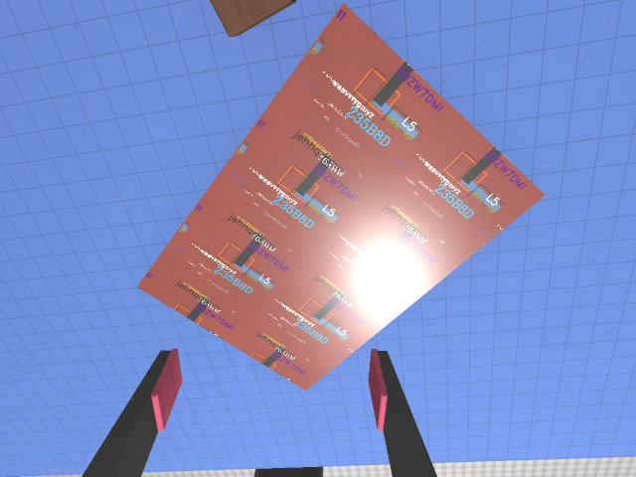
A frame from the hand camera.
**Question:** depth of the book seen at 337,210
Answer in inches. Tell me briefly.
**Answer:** The camera sees the book seen at 337,210 at a depth of 9.6 in.

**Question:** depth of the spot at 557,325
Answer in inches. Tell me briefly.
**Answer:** The camera sees the spot at 557,325 at a depth of 11.5 in.

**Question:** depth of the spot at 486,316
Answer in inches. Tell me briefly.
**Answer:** The camera sees the spot at 486,316 at a depth of 11.5 in.

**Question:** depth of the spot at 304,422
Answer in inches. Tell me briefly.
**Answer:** The camera sees the spot at 304,422 at a depth of 14.2 in.

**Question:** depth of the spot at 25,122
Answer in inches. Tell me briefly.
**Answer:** The camera sees the spot at 25,122 at a depth of 9.7 in.

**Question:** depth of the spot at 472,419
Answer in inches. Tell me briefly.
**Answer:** The camera sees the spot at 472,419 at a depth of 13.6 in.

